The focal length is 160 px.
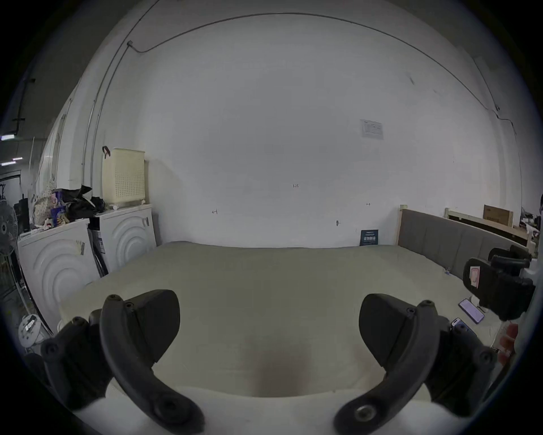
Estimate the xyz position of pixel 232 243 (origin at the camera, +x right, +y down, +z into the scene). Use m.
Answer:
(-0.320, 0.211, 1.272)

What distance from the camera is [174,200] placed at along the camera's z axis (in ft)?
4.12

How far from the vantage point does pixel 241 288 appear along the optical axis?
668mm

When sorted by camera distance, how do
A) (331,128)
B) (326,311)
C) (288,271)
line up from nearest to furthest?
(326,311)
(288,271)
(331,128)

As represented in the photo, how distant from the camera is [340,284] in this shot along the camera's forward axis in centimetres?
67.2

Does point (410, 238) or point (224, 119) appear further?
point (224, 119)

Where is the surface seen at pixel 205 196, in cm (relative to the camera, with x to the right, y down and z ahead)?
(-54.3, -17.9, 122.8)

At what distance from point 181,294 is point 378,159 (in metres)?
1.59

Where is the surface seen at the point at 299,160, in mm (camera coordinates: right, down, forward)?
(202, -427, 1134)

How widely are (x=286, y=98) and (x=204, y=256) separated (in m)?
1.35

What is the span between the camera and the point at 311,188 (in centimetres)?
116.2

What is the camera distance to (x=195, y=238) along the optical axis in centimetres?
129.7

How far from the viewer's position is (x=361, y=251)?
1052 millimetres

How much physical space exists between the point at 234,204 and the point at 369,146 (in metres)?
1.20

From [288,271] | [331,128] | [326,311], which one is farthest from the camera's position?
[331,128]

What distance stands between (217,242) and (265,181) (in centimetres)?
64.4

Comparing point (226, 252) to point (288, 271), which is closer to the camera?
point (288, 271)

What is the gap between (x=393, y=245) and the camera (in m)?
1.06

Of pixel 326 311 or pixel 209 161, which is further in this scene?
pixel 209 161

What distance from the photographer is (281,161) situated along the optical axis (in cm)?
114.3

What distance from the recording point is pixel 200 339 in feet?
1.21

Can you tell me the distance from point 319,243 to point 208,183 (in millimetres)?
1006

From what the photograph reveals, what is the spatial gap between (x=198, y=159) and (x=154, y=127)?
2.353ft
